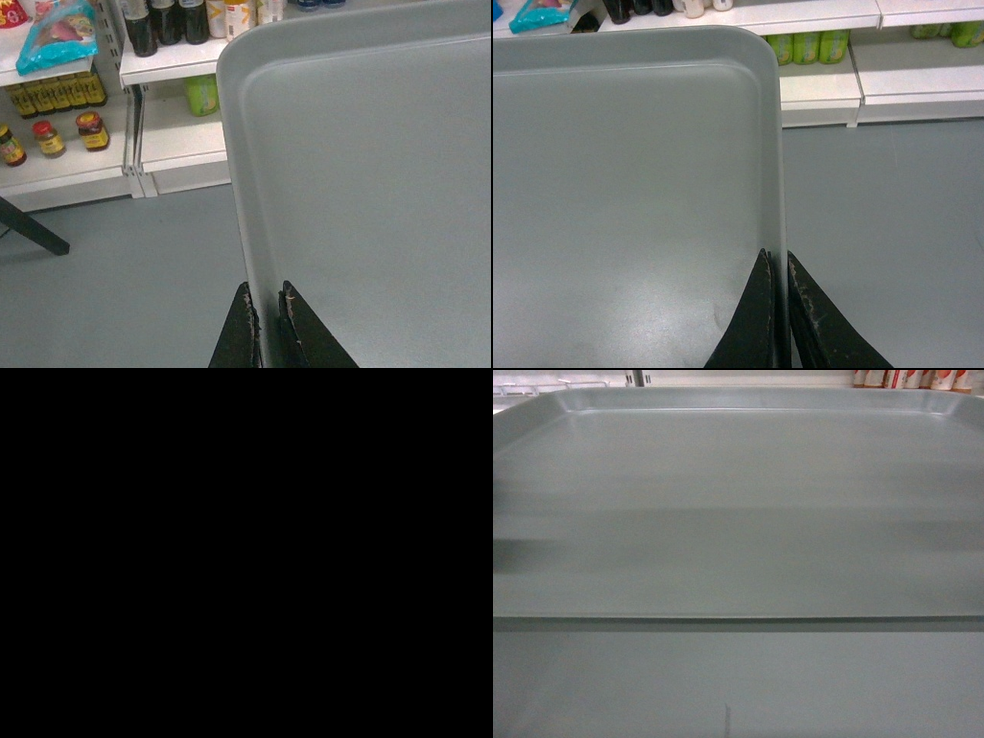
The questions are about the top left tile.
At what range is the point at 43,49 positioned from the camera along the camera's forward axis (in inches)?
37.71

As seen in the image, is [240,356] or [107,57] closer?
[240,356]

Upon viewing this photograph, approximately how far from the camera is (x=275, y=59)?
0.568ft

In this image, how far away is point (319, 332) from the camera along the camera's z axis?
77mm

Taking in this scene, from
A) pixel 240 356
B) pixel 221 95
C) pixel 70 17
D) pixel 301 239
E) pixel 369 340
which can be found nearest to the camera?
pixel 240 356

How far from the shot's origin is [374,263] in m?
0.113

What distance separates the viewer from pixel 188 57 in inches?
41.91

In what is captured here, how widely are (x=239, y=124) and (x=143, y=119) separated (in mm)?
1252

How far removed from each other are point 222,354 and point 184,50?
1115 millimetres

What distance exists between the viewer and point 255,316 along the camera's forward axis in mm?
82

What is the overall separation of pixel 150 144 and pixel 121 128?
5.96 inches

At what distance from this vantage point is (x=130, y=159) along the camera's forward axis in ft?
3.986

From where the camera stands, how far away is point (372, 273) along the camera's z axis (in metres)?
0.110

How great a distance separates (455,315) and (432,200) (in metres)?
0.038

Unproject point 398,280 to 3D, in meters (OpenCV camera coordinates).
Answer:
(0.043, 0.027, 0.109)

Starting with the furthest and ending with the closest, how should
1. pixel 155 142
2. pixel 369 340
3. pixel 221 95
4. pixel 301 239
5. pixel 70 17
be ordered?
pixel 155 142 → pixel 70 17 → pixel 221 95 → pixel 301 239 → pixel 369 340

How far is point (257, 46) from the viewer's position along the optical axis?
0.551 feet

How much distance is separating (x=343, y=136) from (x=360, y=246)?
48 millimetres

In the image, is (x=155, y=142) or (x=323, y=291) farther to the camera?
(x=155, y=142)

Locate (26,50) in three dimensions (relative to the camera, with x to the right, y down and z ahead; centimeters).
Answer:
(-56.0, -34.2, 99.0)

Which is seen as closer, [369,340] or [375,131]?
[369,340]

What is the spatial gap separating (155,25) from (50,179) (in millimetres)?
555

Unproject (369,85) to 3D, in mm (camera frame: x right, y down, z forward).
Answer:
(51, -41, 165)
